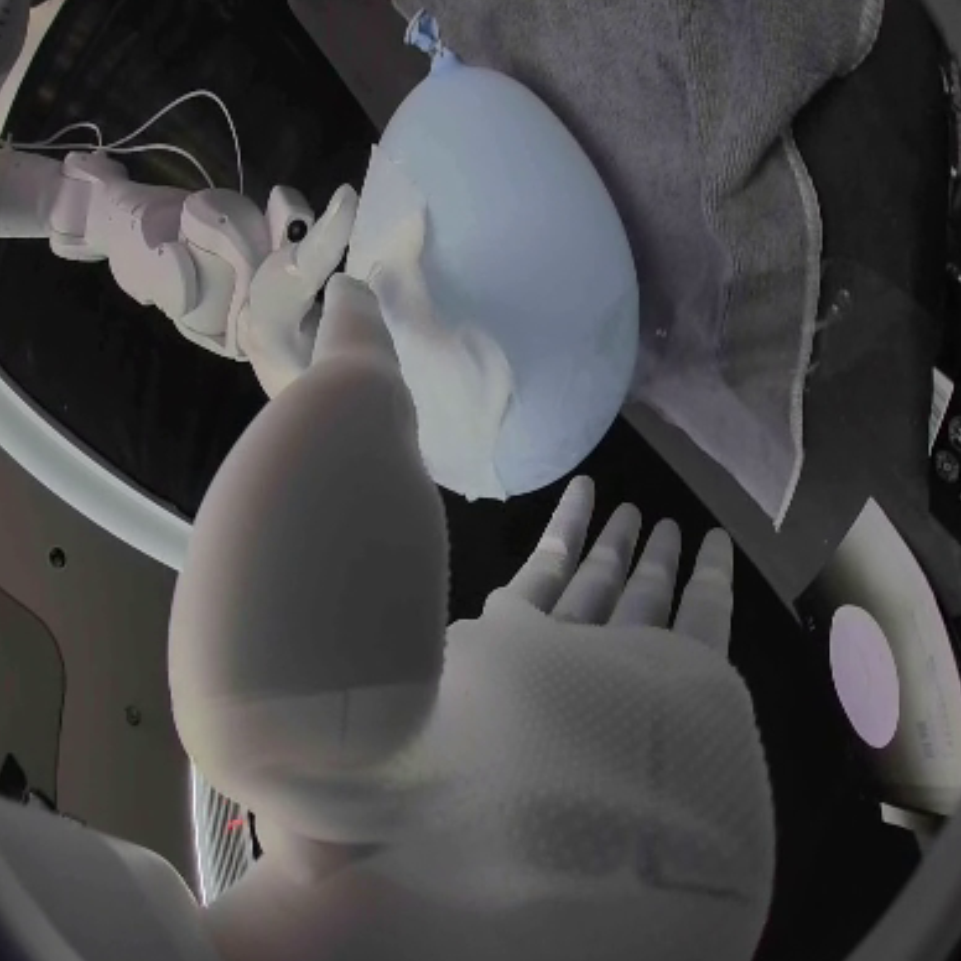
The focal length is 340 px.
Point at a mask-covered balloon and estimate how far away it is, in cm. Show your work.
Location: (504, 308)
Opposite edges: (419, 86), (574, 467)
Size in the image = sqrt((574 - 419)**2 + (467 - 86)**2) = 411 px
Actual size ~ 16.0 cm
Depth = focal length * actual size / size in the image = 340 * 16.0 / 411 = 13.2 cm
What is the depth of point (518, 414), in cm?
13.5
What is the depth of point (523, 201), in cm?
11.1
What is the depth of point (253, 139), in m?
0.744
